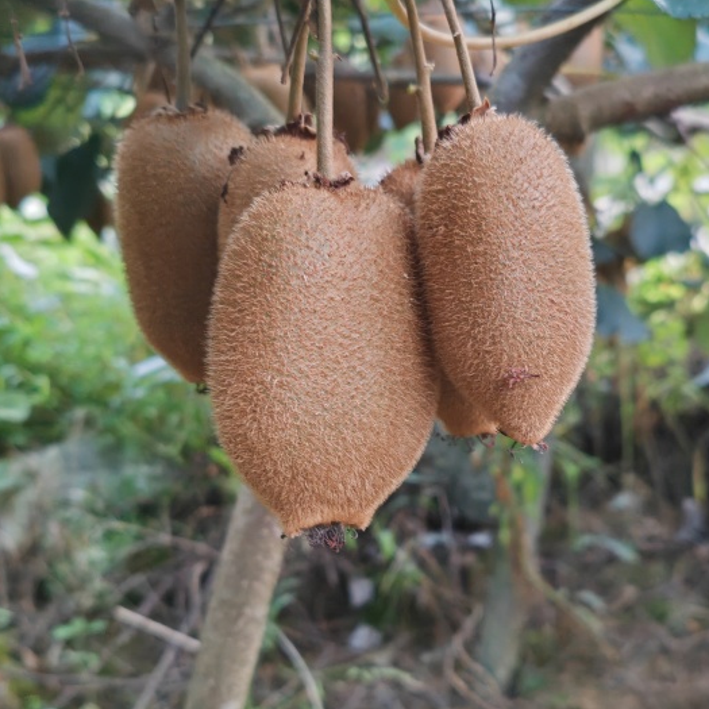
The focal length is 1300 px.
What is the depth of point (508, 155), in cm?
28.3
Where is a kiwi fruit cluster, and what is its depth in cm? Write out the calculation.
Location: (354, 297)
Opposite edges: (126, 262), (592, 327)
Span in pixels = √((592 - 126)² + (327 - 262)²) = 471 px
Actual span ≈ 10.1 cm
Depth = focal length · actual span / span in pixels = 1300 · 10.1 / 471 = 27.9 cm
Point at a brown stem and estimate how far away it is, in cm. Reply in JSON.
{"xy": [324, 77], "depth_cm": 28.0}
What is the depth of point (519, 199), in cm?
28.0
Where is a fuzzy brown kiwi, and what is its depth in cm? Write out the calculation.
Location: (320, 353)
Opposite edges: (318, 185), (326, 521)
Span in pixels = √((326 - 318)² + (521 - 185)²) = 336 px
Actual span ≈ 6.9 cm
Depth = focal length · actual span / span in pixels = 1300 · 6.9 / 336 = 26.7 cm
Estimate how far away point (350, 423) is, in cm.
26.3
